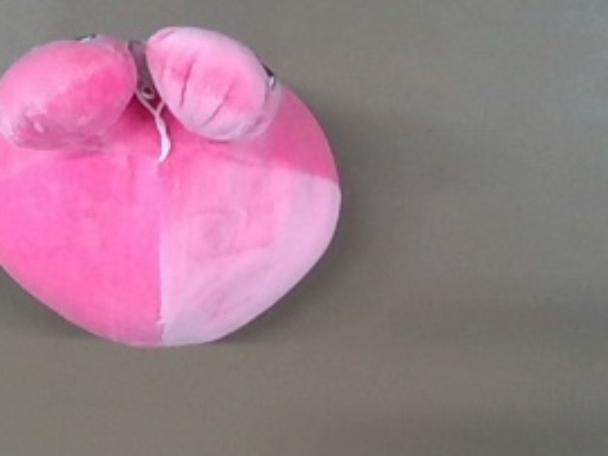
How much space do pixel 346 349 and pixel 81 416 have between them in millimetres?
171

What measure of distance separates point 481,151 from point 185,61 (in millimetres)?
250

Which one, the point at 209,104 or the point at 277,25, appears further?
the point at 277,25

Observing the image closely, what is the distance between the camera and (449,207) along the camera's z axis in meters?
0.532

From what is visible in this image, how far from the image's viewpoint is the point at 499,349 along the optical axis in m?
0.548

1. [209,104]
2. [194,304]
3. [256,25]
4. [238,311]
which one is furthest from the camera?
[256,25]

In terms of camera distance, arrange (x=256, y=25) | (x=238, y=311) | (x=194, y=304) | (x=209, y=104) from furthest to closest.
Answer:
(x=256, y=25), (x=238, y=311), (x=194, y=304), (x=209, y=104)

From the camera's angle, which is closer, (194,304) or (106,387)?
(194,304)

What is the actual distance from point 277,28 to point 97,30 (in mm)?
103

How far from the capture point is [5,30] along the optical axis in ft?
1.618

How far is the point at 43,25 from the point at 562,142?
12.18 inches

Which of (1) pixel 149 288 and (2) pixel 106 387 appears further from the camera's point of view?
(2) pixel 106 387

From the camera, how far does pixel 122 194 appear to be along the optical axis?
0.371 metres

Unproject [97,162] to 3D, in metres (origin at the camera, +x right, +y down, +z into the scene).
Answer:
(-0.089, -0.028, 0.369)

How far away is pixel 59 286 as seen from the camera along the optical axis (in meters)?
0.407

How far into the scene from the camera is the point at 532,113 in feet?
1.735

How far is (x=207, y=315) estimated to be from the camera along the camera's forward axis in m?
0.414

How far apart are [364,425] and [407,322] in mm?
72

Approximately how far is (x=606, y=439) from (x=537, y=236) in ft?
0.465

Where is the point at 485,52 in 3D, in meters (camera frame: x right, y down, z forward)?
(0.103, -0.100, 0.521)

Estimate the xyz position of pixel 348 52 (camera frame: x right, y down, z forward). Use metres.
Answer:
(0.025, -0.100, 0.514)

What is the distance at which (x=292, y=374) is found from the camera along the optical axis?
53.9 cm

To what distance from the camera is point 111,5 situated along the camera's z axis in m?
0.497
